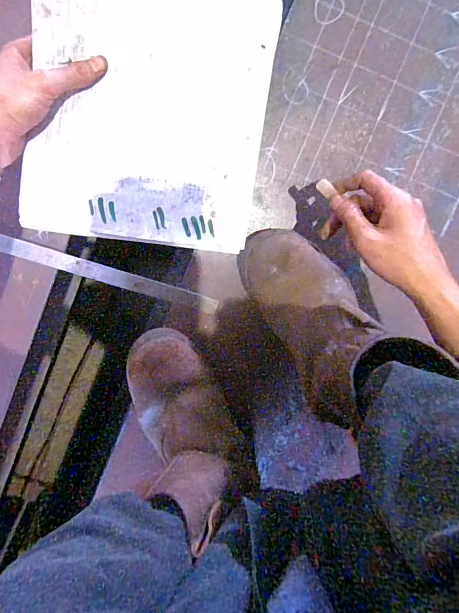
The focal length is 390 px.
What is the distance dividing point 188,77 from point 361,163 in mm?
266

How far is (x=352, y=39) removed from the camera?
46.0cm

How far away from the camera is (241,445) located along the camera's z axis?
0.460m

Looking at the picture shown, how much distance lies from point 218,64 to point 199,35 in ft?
0.094

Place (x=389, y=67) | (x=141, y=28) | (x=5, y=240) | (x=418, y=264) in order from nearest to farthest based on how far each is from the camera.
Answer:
(x=141, y=28)
(x=418, y=264)
(x=5, y=240)
(x=389, y=67)

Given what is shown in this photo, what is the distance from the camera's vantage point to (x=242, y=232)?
377mm

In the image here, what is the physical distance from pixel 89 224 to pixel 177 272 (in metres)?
0.173

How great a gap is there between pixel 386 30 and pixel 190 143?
1.048 feet

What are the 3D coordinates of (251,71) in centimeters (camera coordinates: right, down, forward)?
(1.9, -21.4, 33.3)

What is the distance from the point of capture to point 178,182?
354 millimetres

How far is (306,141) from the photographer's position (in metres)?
0.480

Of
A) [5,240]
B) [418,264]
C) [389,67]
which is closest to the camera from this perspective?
[418,264]

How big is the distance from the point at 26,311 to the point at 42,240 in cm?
9.6

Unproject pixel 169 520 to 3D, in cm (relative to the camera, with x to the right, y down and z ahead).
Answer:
(-5.1, 16.8, 33.5)

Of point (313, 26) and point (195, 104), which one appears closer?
point (195, 104)

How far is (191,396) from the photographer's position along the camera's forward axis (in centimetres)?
47.4

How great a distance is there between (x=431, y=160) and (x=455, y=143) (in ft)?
0.120

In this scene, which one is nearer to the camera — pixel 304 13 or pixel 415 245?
pixel 415 245

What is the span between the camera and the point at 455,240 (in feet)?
1.791

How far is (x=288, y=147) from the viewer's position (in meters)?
0.478

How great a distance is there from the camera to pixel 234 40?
1.051 ft

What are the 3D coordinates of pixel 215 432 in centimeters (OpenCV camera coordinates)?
(-2.0, 13.9, 46.5)
